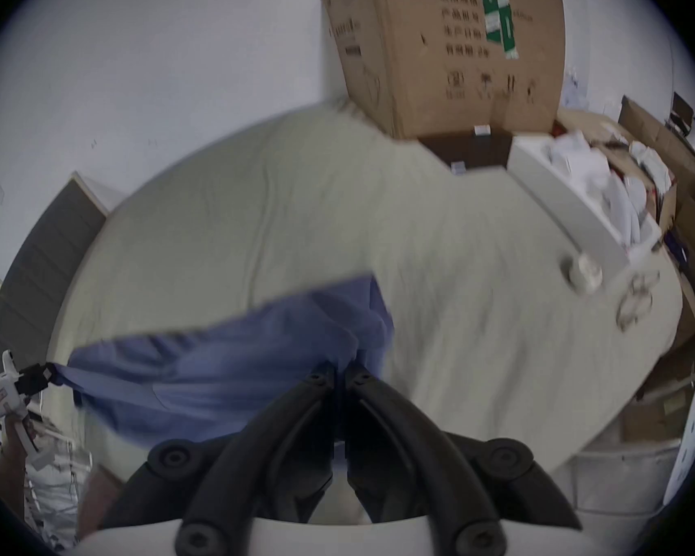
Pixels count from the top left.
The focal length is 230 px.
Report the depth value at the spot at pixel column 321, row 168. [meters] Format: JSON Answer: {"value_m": 0.420}
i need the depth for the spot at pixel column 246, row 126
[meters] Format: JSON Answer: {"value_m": 0.805}
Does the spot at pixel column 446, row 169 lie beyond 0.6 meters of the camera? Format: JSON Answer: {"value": false}
